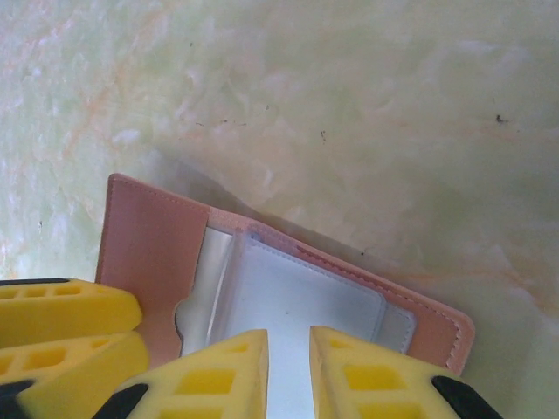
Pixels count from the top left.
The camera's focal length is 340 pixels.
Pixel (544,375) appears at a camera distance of 8.3 cm.
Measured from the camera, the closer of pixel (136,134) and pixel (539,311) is pixel (539,311).
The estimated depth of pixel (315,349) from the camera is 7.8 cm.
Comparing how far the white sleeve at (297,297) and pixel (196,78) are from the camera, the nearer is the white sleeve at (297,297).
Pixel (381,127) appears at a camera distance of 10.7 cm.
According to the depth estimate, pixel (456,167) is 9.4 cm from the camera.
